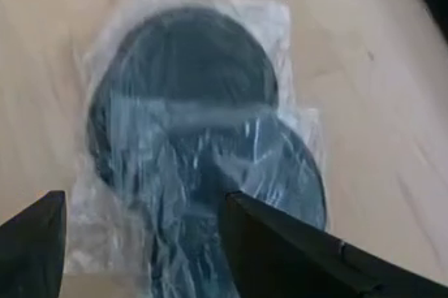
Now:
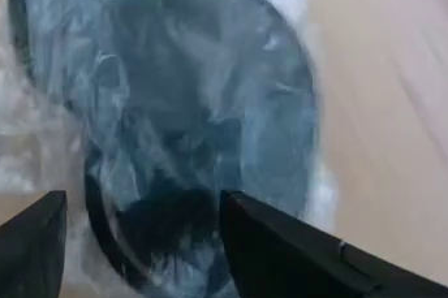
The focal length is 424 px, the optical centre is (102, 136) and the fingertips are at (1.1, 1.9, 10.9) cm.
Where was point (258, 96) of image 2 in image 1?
[282, 201]
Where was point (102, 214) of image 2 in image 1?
[161, 297]
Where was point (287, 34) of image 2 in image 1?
[304, 154]
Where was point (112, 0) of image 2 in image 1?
[170, 125]
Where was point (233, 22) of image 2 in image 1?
[263, 145]
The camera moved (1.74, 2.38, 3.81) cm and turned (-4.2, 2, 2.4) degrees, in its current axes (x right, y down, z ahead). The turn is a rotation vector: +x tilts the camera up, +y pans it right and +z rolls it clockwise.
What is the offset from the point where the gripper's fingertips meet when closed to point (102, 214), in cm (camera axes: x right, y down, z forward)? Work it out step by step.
Same point in image 1: (161, 297)
Lens distortion: small
Without the rotation = (161, 297) rotated by (4.2, -2, -2.4) degrees = (151, 260)
Parallax in x = 151 - 102 = 49 px
Pixels from centre = 151 - 102 = 49 px
Depth = (focal length * move right - pixels from centre * move ahead) / parallax = (424 * 1.74 - 49 * 3.81) / 49 = (737.76 - 186.69) / 49 = 551.07 / 49 = 11.2 cm
Right of the camera = (x - centre x) * depth / focal length = (102 - 102) * 11.2 / 424 = 0.0 cm
Down from the camera = (y - centre y) * depth / focal length = (214 - 136) * 11.2 / 424 = 2.1 cm
From the fingertips = (right, down, depth) - fingertips = (0.0, 2.1, 11.2) - (1.1, 1.9, 10.9) = (-1.1, 0.2, 0.3) cm
If I closed now, would that point be between the fingertips? yes
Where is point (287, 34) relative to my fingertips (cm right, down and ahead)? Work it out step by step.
Same point in image 1: (304, 154)
Lens distortion: small
Without the rotation = (304, 154) rotated by (4.2, -2, -2.4) degrees = (286, 115)
Parallax in y = 115 - 34 = 81 px
Pixels from centre = 115 - 136 = -21 px
Depth = (focal length * move down - pixels from centre * move ahead) / parallax = (424 * 2.38 - (-21) * 3.81) / 81 = (1009.12 - (-80.01)) / 81 = 1089.13 / 81 = 13.4 cm
Right of the camera = (x - centre x) * depth / focal length = (287 - 102) * 13.4 / 424 = 5.8 cm
Down from the camera = (y - centre y) * depth / focal length = (34 - 136) * 13.4 / 424 = -3.2 cm
From the fingertips = (right, down, depth) - fingertips = (5.8, -3.2, 13.4) - (1.1, 1.9, 10.9) = (4.7, -5.1, 2.5) cm
If I closed now, would that point be between the fingertips? no
